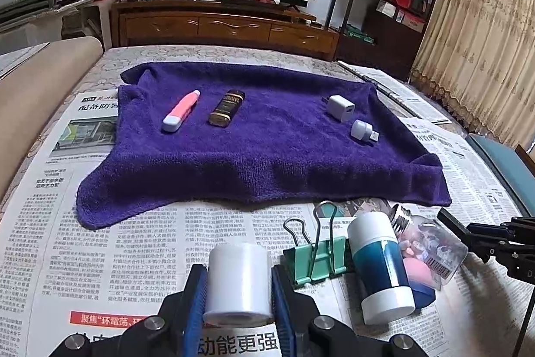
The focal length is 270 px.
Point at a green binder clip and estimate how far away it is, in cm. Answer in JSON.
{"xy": [318, 260], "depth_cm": 16.7}
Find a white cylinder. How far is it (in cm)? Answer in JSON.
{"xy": [239, 281], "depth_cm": 10.0}
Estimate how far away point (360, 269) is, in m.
0.16
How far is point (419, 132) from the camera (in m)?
0.38
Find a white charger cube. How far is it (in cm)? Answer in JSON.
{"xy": [340, 108], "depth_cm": 31.0}
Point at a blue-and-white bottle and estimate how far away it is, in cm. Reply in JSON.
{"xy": [383, 268], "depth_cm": 14.7}
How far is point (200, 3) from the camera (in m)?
1.53
